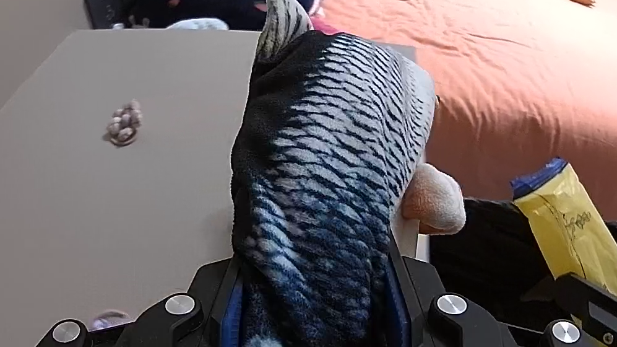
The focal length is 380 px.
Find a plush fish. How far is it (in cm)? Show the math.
Location: (322, 186)
Edge pixels: (232, 228), (387, 261)
Size in the image = √((387 - 232)² + (261 - 228)²) = 158 px
Actual size ≈ 4.1 cm
Distance from the camera = focal length · actual size / size in the image = 380 · 4.1 / 158 = 9.9 cm
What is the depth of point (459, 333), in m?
0.070
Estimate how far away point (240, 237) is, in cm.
9.3
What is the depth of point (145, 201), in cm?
28.0
